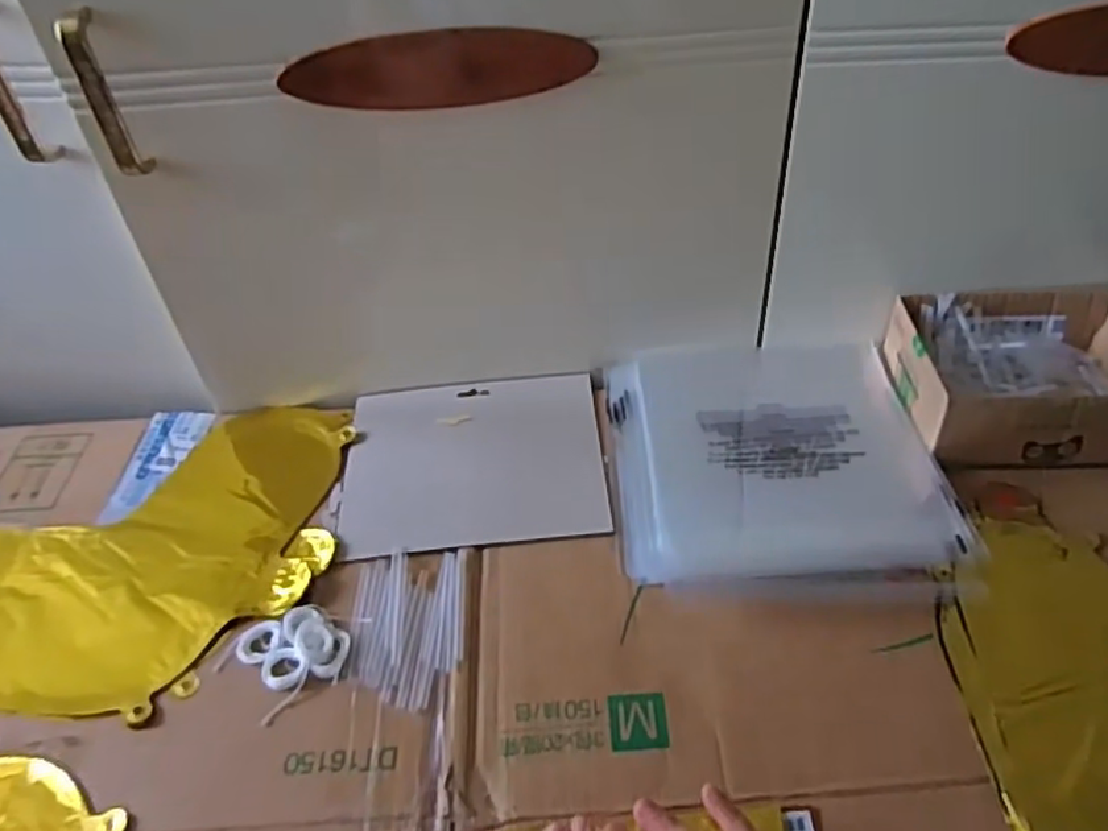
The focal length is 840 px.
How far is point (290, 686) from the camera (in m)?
0.51
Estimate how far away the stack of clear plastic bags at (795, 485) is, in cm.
62.9
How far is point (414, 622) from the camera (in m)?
0.54
